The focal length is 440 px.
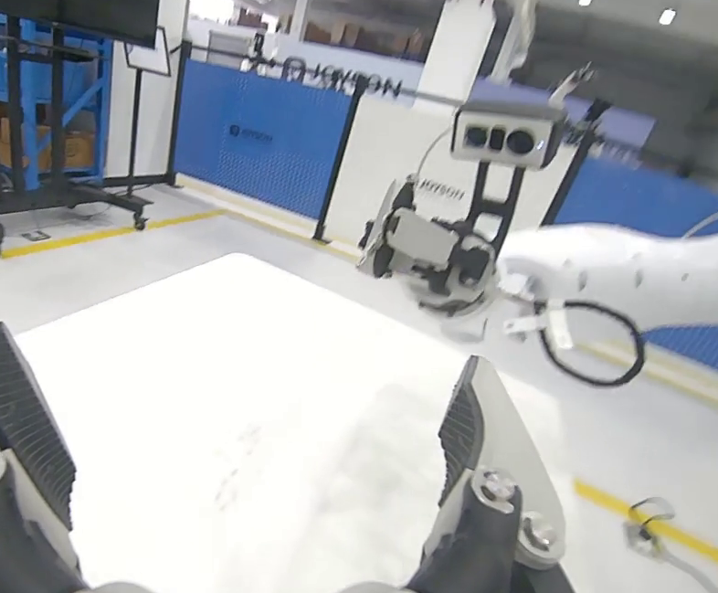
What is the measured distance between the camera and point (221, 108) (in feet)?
11.35

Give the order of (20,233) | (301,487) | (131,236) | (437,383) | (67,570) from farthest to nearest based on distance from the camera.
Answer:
(131,236) > (20,233) > (437,383) > (301,487) > (67,570)

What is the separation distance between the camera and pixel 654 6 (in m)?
5.74

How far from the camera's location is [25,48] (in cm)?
192.5

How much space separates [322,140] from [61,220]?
1918 mm

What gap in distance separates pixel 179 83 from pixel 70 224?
5.681 ft

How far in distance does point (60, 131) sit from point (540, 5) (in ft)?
19.84

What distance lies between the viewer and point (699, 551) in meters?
1.62

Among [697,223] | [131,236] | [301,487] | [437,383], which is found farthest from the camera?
[697,223]

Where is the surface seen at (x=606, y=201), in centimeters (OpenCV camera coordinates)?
(145.9, -56.0, 301.3)

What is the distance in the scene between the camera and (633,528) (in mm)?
1610

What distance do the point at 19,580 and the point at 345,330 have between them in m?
0.61

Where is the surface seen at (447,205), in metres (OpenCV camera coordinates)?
(0.580, -0.613, 3.238)

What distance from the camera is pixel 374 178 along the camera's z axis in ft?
10.96

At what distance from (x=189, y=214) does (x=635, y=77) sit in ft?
18.71

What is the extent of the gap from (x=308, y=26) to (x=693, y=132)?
4.87 meters

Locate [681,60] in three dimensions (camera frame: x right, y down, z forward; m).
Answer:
(3.694, -2.711, 5.872)

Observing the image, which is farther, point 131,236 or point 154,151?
point 154,151

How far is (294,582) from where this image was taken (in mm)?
282

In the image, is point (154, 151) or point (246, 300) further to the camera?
point (154, 151)

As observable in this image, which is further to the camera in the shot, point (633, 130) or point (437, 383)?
point (633, 130)

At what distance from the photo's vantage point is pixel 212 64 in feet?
11.13

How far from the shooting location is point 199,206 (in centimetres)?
335.0
